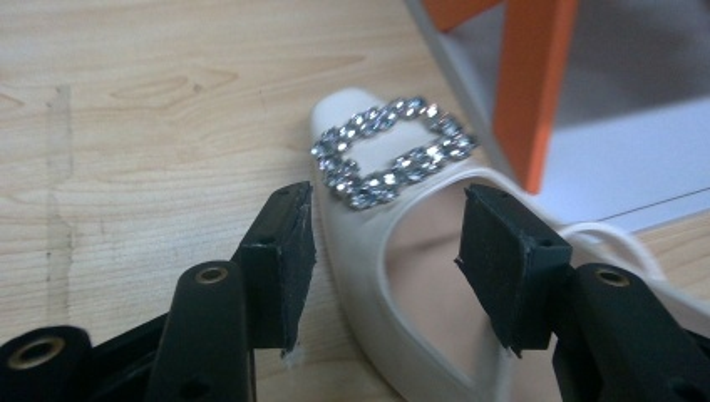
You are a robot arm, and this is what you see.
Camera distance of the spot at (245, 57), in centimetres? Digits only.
19.9
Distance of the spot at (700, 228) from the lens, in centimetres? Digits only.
18.8
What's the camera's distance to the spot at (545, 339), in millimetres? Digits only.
78
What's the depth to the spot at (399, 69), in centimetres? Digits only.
21.0
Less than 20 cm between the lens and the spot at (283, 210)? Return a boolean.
True
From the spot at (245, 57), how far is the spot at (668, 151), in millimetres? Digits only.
239
